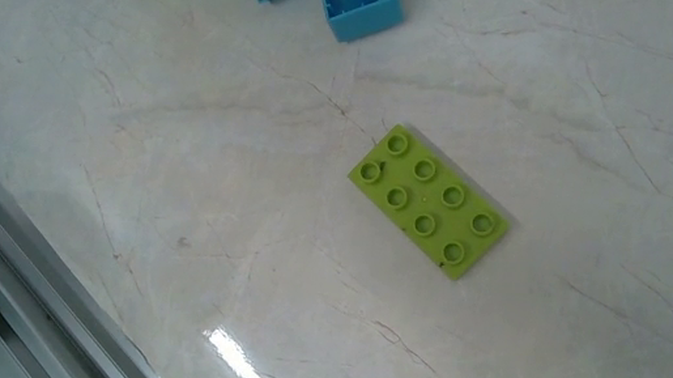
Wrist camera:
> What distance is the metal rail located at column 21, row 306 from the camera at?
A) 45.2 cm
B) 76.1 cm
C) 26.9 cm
C
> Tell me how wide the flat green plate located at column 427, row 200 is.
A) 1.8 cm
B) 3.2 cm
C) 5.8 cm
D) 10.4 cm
B
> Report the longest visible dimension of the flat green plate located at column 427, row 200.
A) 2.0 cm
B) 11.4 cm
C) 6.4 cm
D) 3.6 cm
C
